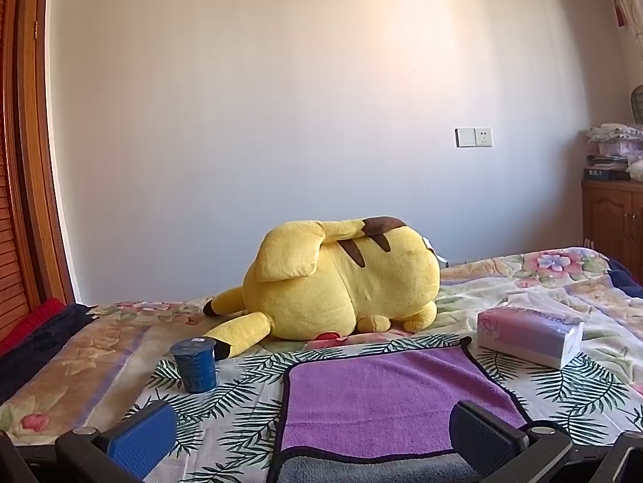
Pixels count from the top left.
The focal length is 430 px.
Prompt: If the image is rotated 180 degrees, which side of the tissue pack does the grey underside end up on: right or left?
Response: Right

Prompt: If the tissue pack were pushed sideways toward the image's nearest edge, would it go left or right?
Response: Right

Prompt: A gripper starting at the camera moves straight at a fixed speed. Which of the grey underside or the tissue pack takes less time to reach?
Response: The grey underside

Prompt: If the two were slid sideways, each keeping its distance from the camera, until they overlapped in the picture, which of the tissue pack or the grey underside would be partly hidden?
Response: The tissue pack

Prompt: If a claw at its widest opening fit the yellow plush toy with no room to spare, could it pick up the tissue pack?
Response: Yes

